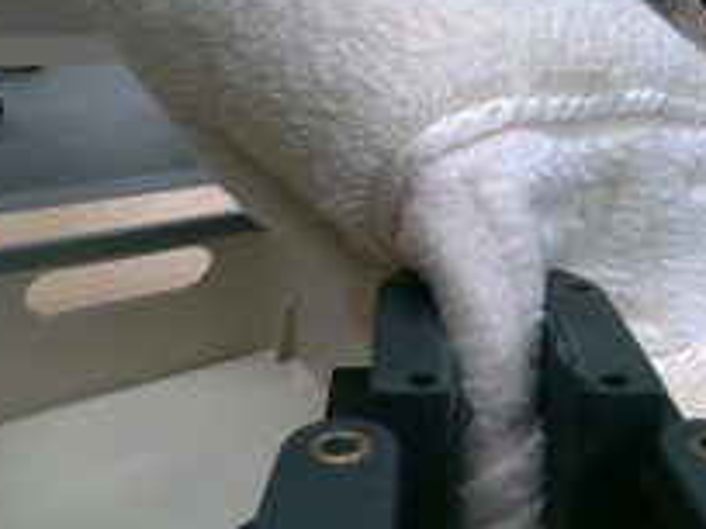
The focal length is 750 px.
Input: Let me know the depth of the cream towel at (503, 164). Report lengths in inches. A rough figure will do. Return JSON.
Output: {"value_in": 4}
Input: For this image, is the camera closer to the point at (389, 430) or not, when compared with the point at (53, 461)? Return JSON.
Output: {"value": true}
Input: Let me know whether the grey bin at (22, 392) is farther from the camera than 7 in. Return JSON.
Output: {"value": true}
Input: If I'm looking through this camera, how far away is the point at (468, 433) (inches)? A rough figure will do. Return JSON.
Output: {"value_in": 4}
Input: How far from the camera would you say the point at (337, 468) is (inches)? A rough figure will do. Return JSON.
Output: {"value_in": 3}
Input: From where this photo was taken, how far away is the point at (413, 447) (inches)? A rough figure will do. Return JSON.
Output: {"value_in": 3}
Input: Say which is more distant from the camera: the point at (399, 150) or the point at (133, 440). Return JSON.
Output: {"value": "point at (133, 440)"}
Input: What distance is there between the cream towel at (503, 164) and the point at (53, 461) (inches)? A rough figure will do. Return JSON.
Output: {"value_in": 12}
